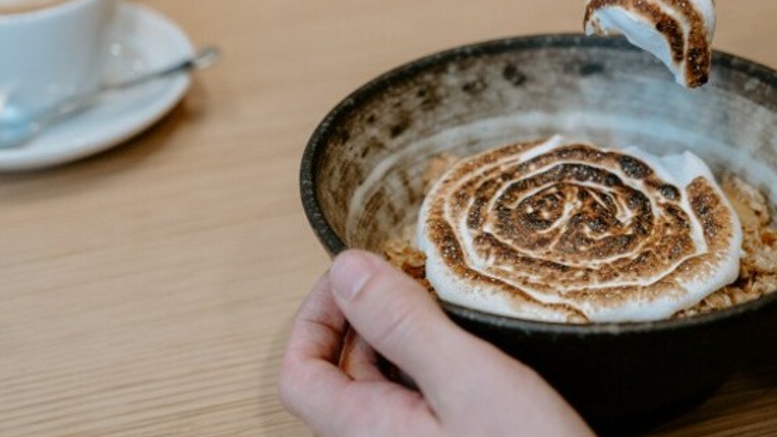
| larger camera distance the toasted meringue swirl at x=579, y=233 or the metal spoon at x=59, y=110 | The metal spoon |
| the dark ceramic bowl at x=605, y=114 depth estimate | 681 millimetres |
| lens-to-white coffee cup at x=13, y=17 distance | 724 millimetres |
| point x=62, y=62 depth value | 743 millimetres |
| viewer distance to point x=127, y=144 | 754 millimetres |
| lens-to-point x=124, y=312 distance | 661 millimetres |
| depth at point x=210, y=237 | 699 millimetres |
